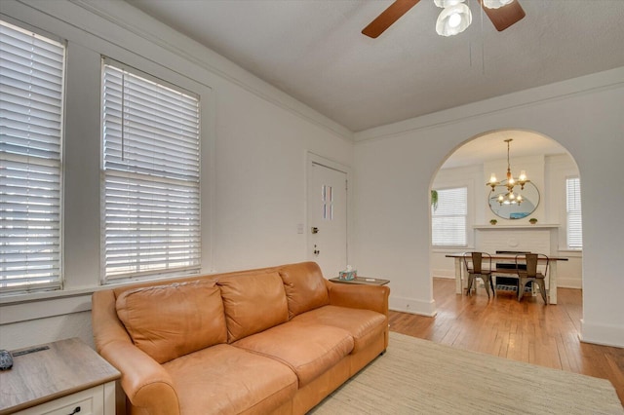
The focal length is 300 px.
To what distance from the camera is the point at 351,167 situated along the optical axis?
16.7ft

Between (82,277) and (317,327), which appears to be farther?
(317,327)

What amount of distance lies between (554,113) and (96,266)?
15.8 ft

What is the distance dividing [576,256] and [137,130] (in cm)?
804

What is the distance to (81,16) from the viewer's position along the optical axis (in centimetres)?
200

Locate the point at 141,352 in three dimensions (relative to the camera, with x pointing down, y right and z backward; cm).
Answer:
(75, -88, -155)

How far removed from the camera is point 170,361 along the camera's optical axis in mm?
1796

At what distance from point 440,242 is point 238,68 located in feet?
22.4

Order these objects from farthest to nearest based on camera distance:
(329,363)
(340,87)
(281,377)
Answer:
(340,87), (329,363), (281,377)

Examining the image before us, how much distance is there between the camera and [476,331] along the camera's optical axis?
369cm

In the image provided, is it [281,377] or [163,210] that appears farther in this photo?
[163,210]

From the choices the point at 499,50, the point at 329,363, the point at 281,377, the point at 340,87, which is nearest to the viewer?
the point at 281,377

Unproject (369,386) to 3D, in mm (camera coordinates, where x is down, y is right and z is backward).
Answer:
(1430, 456, -2404)

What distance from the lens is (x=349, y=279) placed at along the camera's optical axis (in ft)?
11.8

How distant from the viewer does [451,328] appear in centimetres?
380

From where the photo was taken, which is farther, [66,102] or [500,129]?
[500,129]

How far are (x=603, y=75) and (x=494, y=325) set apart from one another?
3148 mm

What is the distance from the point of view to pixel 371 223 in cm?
494

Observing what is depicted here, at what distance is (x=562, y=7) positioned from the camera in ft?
7.53

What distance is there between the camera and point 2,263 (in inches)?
66.3

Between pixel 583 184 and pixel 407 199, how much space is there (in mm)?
2022

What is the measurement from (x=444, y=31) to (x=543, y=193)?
6.49 m

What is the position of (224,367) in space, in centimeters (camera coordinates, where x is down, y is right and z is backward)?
(91, -49, -170)
